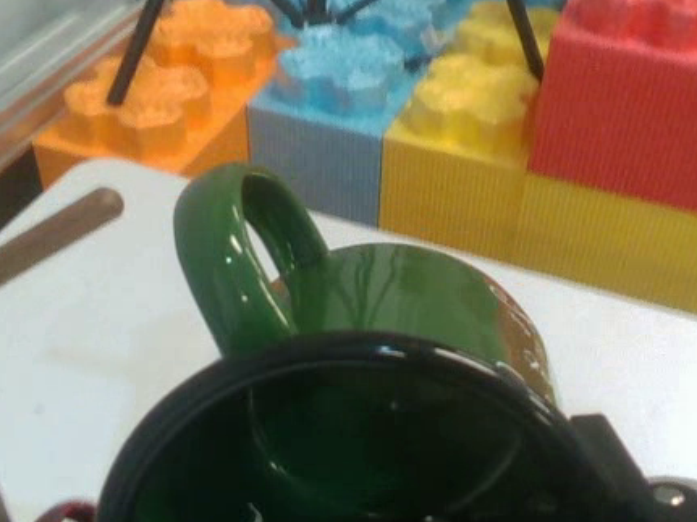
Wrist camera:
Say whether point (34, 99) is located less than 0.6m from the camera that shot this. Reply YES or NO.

NO.

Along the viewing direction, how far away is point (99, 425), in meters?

Approximately 0.583m.

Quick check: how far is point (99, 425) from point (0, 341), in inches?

About 4.0in apart.

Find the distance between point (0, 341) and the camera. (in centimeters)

Somewhere near 63.5cm.

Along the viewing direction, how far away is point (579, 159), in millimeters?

I'd say 932mm.

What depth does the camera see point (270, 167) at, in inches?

Roughly 42.5in from the viewpoint.

